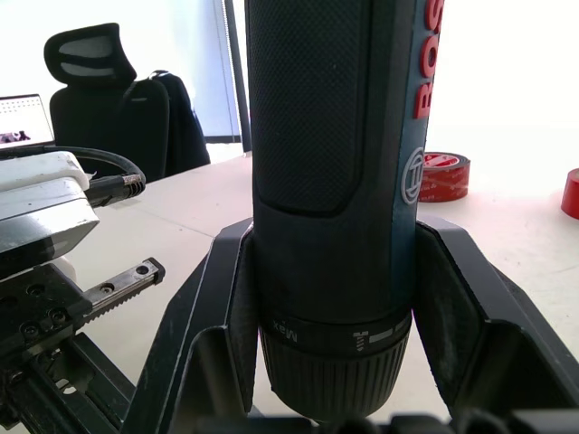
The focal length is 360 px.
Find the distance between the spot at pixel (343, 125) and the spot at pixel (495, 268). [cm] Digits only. 3.9
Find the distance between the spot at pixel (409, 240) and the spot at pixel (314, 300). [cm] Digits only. 2.3
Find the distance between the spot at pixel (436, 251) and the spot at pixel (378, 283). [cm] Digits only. 1.3
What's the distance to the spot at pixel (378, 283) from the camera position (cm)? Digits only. 7.2
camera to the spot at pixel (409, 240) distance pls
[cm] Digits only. 7.4
